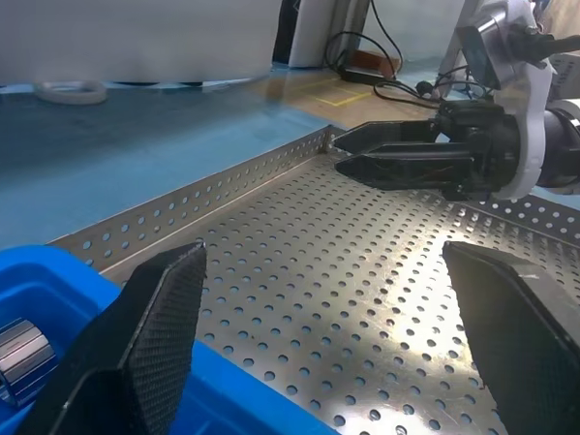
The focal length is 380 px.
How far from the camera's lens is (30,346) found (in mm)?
155

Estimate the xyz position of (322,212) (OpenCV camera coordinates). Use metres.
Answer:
(0.033, -0.005, 0.384)

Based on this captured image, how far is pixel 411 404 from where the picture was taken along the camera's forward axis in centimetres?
20.9

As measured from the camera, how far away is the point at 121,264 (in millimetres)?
262

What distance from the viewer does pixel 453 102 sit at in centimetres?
26.2

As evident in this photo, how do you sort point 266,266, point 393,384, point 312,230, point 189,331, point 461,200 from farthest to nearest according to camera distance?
point 312,230
point 266,266
point 461,200
point 393,384
point 189,331

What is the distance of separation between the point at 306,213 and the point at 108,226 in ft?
0.614

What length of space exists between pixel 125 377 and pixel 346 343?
198 millimetres

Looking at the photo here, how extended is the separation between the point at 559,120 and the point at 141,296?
0.896 feet

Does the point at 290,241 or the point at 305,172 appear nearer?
the point at 290,241

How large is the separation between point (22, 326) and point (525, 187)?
284mm

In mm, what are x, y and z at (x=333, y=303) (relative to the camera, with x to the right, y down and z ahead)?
(31, 62, 270)

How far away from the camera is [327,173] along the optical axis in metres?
0.471

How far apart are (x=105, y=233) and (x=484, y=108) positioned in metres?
0.264

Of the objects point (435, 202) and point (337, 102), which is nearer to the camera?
point (435, 202)

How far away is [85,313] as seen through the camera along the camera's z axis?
0.164m

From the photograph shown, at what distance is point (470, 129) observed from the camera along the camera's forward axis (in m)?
0.241

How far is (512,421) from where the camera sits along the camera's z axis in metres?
0.071

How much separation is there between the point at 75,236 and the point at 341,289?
18.6 cm

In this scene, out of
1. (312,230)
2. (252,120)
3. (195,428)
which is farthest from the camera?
(252,120)

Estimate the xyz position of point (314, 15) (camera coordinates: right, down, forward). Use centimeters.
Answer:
(6.2, -52.5, 98.2)

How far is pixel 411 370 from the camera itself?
0.756 feet

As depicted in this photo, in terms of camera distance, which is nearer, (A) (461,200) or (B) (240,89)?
(A) (461,200)
